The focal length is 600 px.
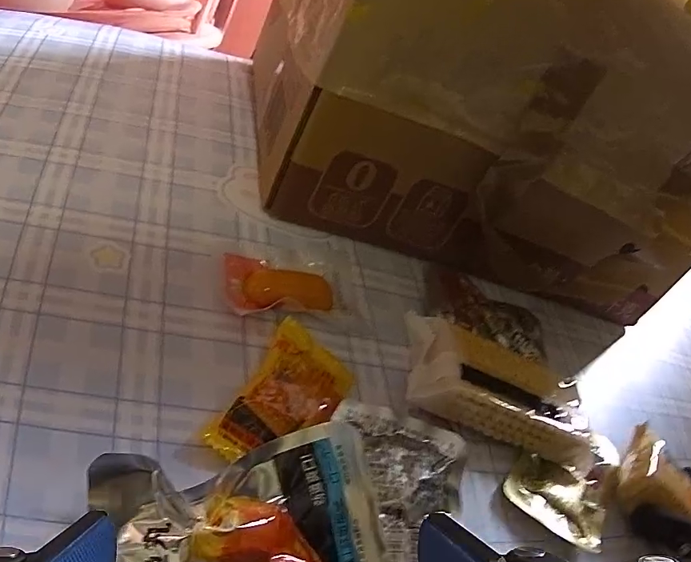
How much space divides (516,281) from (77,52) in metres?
0.326

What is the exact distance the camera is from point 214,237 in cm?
28.5

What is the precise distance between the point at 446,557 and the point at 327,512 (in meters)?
0.085

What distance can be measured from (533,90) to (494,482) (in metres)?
0.183

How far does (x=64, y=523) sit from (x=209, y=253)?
146mm

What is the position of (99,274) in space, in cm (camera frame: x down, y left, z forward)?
(-0.5, 10.3, 23.8)

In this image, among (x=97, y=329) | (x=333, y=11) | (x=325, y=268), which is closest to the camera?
(x=97, y=329)

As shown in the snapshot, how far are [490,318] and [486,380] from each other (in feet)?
0.225

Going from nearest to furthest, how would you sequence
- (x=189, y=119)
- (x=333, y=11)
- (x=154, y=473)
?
(x=154, y=473) < (x=333, y=11) < (x=189, y=119)

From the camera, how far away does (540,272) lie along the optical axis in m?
0.357

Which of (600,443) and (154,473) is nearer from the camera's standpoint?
(154,473)

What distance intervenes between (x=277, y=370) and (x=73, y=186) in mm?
141

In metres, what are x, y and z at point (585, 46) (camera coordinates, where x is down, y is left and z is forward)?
(-0.113, -0.114, 0.251)

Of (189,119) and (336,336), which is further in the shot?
(189,119)

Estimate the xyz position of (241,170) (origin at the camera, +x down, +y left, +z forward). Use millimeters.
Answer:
(-63, 58, 334)

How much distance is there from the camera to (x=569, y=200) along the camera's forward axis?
0.316 meters

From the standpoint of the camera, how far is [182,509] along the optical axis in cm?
16.6

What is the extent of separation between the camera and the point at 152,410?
20.7 centimetres

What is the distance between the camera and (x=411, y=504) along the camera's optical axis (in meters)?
0.218

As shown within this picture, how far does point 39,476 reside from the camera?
0.169 m

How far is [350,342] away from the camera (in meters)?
0.276

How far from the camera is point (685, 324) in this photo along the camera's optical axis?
485 millimetres

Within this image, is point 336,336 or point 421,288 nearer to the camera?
point 336,336
